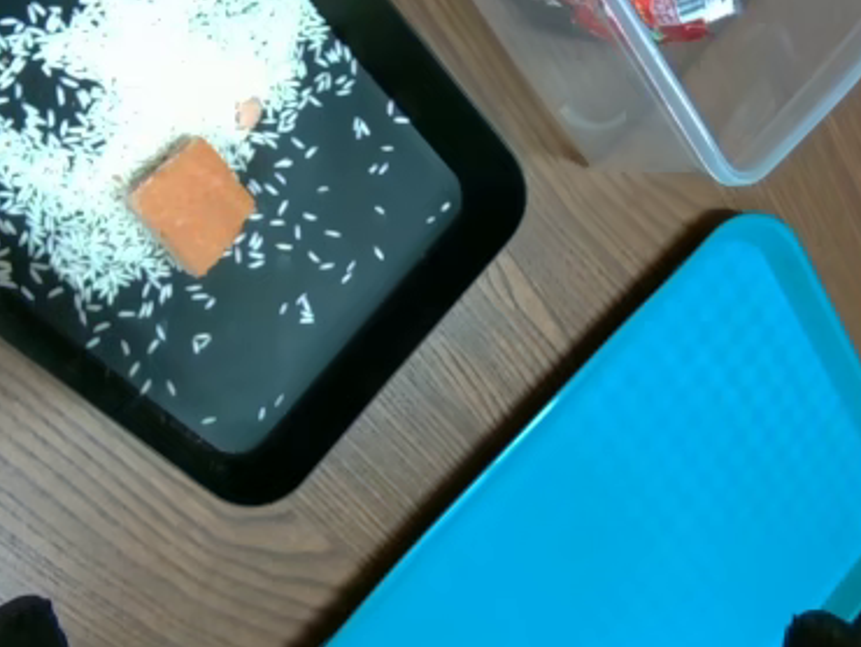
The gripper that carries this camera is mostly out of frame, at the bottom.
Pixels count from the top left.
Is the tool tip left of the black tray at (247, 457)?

nope

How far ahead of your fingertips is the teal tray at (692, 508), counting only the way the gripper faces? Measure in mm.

300 mm

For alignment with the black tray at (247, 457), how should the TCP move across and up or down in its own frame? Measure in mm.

left by 78 mm; down by 109 mm

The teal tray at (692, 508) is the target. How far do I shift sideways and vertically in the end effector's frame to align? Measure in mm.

right by 161 mm; down by 202 mm

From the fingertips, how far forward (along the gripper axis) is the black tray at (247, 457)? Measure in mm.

212 mm

